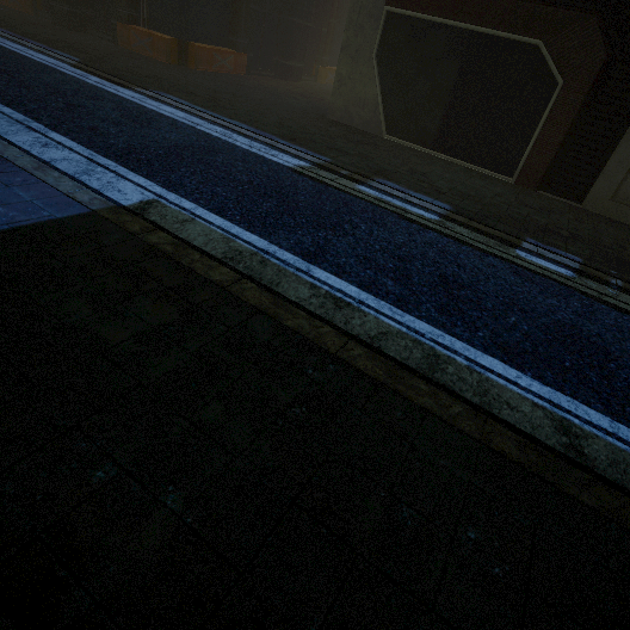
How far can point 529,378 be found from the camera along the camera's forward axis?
11.5 ft

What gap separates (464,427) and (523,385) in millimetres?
956

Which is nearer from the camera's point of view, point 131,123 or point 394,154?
point 131,123

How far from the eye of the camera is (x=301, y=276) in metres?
4.11

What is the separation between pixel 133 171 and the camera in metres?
5.44

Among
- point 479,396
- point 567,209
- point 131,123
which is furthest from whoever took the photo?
point 567,209

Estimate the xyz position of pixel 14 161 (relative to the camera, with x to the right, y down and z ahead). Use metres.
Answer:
(-3.75, -1.93, 4.85)

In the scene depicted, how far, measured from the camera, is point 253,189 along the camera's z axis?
586 centimetres

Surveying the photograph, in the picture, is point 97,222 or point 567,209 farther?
point 567,209

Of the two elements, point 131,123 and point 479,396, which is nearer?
point 479,396

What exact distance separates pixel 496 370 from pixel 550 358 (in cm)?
80

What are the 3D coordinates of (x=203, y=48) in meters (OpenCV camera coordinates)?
(-4.32, -10.37, 14.39)

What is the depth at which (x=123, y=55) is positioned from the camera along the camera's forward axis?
13607 mm

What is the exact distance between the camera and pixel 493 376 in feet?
11.2

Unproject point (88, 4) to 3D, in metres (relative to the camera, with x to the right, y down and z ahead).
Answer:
(-9.52, -13.13, 15.74)

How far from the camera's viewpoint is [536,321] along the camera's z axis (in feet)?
14.3

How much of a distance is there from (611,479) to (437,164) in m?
9.15

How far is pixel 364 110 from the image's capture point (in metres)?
11.6

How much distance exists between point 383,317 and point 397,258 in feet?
4.79

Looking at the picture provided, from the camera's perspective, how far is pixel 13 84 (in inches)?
304

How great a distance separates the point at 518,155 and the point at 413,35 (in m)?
4.44

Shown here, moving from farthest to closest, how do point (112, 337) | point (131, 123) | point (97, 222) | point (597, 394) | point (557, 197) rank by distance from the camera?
1. point (557, 197)
2. point (131, 123)
3. point (97, 222)
4. point (597, 394)
5. point (112, 337)

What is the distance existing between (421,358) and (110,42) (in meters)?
19.6
